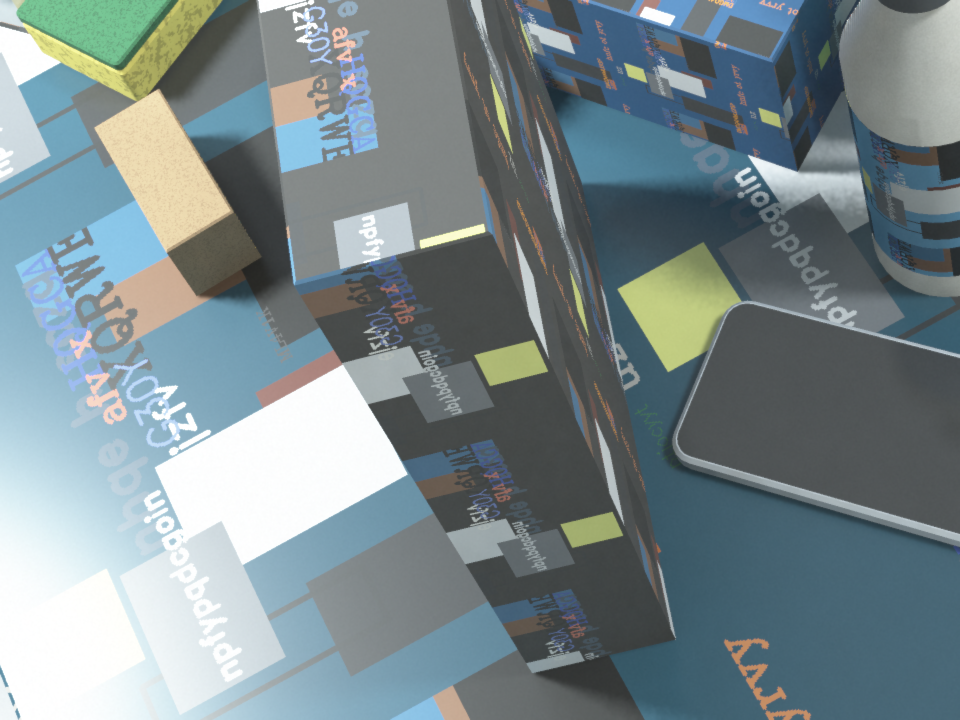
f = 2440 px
farther from camera: the box at 469,302 than the spot at pixel 468,519? (yes/no) -> No
farther from camera: the spot at pixel 913,272 than the spot at pixel 440,146? (yes/no) -> Yes
The spot at pixel 845,77 closer than 1000 millimeters to the lens? (yes/no) -> Yes
What's the camera's distance to the spot at pixel 887,208? A rough figure will do. Reply in plain English. -> I'd estimate 844 millimeters.
Depth reading at the spot at pixel 861,164? A rough figure will do. Reply in plain English. -> It's about 839 millimeters away.
Depth estimate for the spot at pixel 681,347, please. A rough figure will do. Reply in plain English. -> I'd say 900 millimeters.
Tell me the distance between the spot at pixel 913,272 and the spot at pixel 681,347. A rough figure will do. Reply in plain English. -> 89 millimeters or so.
Can you estimate how far the spot at pixel 861,164 is from the box at 469,302? A rough figure will do. Reply in plain English. -> Around 253 millimeters, point to point.
